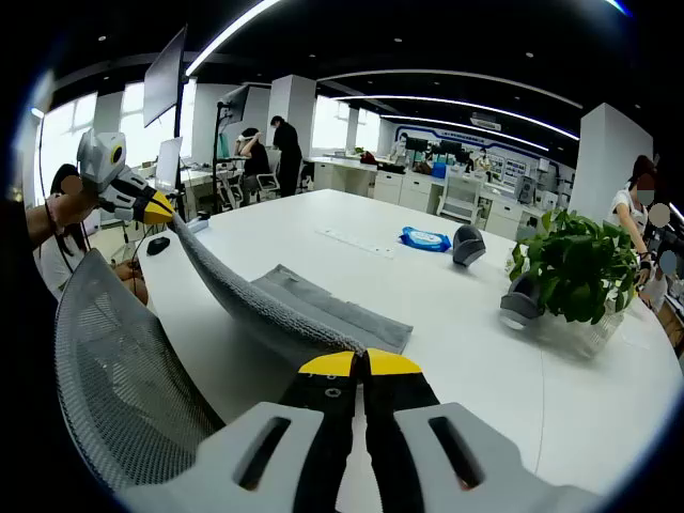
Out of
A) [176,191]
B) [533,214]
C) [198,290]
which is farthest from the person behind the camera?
[533,214]

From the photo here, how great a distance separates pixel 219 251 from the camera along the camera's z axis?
1.879 ft

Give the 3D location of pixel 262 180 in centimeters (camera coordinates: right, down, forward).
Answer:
(-120.5, -92.2, 271.4)

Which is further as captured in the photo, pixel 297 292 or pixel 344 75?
pixel 344 75

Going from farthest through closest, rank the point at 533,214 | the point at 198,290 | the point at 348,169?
the point at 348,169
the point at 533,214
the point at 198,290

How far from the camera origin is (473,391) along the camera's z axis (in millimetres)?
264

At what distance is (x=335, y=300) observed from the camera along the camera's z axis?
1.453ft

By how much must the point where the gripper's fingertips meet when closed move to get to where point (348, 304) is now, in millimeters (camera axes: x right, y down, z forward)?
(-21, 52, 312)

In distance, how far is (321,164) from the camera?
354.3 centimetres

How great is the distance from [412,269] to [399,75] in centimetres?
478.8

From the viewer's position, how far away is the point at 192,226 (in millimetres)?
659

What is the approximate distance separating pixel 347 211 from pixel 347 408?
997mm

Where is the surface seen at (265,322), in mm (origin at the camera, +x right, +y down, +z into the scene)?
(-65, 53, 152)

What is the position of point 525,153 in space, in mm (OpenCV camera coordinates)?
(4997, -2814, 4719)

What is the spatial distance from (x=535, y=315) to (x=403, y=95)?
5783 millimetres

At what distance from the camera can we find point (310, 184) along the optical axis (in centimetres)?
387.0

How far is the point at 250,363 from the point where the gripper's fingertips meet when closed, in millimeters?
259

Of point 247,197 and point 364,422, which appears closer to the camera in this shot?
point 364,422

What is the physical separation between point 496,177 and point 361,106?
14.579 feet

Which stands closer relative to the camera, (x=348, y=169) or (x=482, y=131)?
(x=348, y=169)

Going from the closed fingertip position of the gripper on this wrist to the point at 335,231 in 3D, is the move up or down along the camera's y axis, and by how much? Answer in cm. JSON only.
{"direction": "up", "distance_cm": 12.1}

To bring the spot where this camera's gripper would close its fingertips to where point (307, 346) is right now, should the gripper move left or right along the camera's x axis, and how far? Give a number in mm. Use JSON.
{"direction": "left", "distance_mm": 43}

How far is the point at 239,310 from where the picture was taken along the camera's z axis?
0.171m

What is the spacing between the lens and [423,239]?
74.3 cm

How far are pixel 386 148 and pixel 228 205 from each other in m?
5.354

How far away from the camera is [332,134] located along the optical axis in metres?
5.701

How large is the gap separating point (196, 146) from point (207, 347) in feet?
16.245
